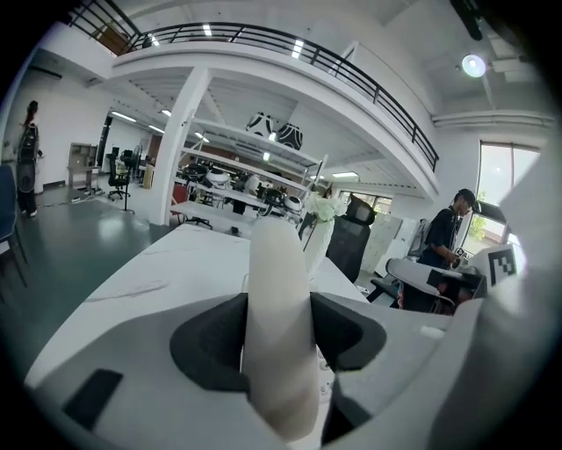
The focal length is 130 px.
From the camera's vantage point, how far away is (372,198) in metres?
4.078

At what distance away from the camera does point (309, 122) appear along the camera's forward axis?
2.187 m

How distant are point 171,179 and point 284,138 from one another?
64.22 inches

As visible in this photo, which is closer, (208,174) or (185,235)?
(185,235)

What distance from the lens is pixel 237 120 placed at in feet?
9.947

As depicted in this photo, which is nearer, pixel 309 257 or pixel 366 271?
pixel 309 257

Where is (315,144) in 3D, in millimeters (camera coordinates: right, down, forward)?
(947, -2095, 3027)

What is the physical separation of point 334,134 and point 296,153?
145.9 centimetres

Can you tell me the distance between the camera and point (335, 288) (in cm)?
40.1

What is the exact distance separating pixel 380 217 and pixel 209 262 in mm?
4234

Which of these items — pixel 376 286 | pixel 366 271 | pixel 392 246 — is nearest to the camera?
pixel 376 286

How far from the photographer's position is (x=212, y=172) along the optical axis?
1.575 m

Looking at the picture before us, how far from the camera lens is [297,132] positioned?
1.597 meters

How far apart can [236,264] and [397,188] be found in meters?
4.564

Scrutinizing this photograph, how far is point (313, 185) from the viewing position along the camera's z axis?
5.764ft

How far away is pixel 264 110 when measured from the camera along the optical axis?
2274 millimetres

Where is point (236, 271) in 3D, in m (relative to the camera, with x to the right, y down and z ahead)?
(-0.117, 0.126, 0.347)

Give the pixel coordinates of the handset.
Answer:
(279, 352)
